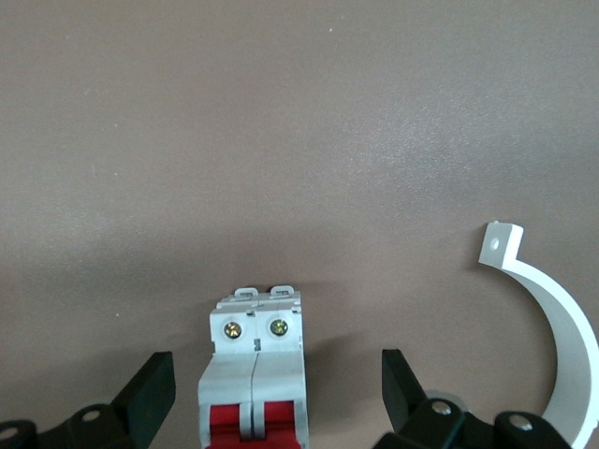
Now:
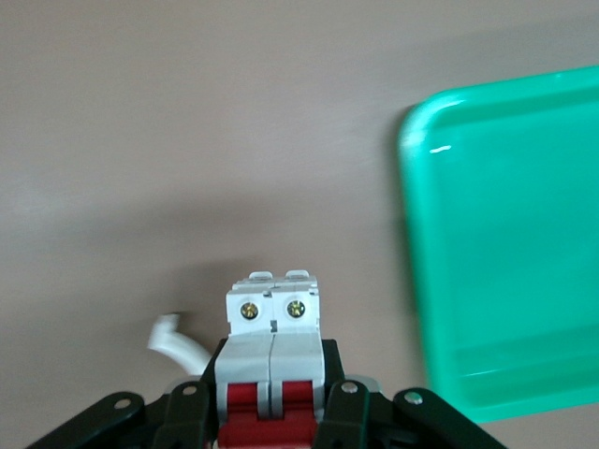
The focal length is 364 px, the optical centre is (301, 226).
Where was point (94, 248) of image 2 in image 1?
[375, 118]
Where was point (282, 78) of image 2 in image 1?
out of view
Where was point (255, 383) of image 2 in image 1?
moved
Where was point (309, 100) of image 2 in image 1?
out of view
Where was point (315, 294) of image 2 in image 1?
moved
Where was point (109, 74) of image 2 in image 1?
out of view
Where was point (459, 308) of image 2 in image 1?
out of view
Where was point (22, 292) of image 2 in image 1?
[261, 193]
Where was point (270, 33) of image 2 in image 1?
out of view
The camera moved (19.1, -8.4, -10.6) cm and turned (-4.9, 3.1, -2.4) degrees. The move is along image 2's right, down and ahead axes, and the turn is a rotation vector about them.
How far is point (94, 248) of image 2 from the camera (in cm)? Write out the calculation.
Match in image 1: (375, 118)
Lens distortion: small
Corrected for the turn = (375, 118) rotated by (4.9, -3.1, 2.4) degrees = (362, 87)
Parallax in x = 362 - 94 = 268 px
Pixels from centre = 362 - 301 = 61 px
Depth = (focal length * move right - pixels from centre * move ahead) / parallax = (364 * 19.1 - 61 * (-10.6)) / 268 = (6952.4 - (-646.6)) / 268 = 7599 / 268 = 28.4 cm
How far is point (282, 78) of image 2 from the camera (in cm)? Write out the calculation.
Match in image 1: out of view, so can't triangulate
Depth by eye: about 27.2 cm
